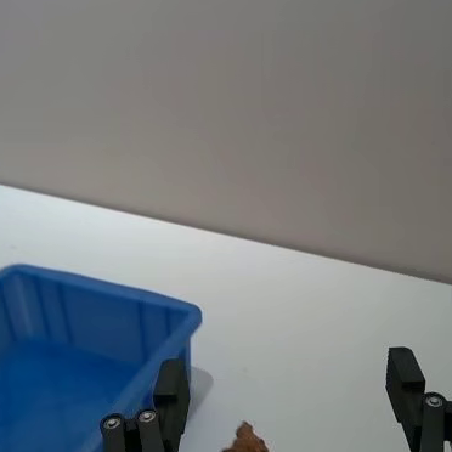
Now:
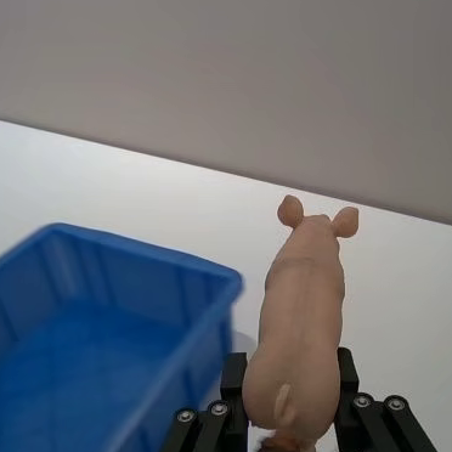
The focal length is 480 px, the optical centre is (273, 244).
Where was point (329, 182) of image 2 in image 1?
[281, 234]
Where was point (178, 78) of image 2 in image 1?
[140, 138]
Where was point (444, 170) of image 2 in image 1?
[384, 222]
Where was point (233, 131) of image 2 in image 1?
[192, 187]
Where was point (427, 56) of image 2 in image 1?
[364, 121]
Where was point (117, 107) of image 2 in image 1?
[80, 164]
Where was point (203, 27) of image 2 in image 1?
[165, 93]
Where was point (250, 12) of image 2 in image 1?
[209, 81]
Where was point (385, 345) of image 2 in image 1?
[333, 377]
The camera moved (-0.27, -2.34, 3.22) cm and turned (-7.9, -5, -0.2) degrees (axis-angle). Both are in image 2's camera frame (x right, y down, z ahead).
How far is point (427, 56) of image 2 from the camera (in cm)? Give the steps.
In image 1: (364, 121)
Lens distortion: small
Corrected for the turn = (364, 121) rotated by (7.9, 5, 0.2) degrees = (414, 44)
Shift in x = 414 - 427 = -13 px
Pixels from centre = 414 - 273 = 141 px
Depth = (focal length × move right - pixels from centre × move ahead) / shift = (480 × (-0.27) - 141 × 3.22) / (-13) = (-129.6 - 454.02) / (-13) = -583.62 / (-13) = 44.9 cm
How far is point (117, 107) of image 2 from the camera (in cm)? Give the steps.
In image 1: (80, 164)
Lens distortion: small
Corrected for the turn = (80, 164) rotated by (7.9, 5, 0.2) degrees = (122, 97)
Shift in y = 97 - 107 = -10 px
Pixels from centre = 97 - 244 = -147 px
Depth = (focal length × move down - pixels from centre × move ahead) / shift = (480 × (-2.34) - (-147) × 3.22) / (-10) = (-1123.2 - (-473.34)) / (-10) = -649.86 / (-10) = 65.0 cm
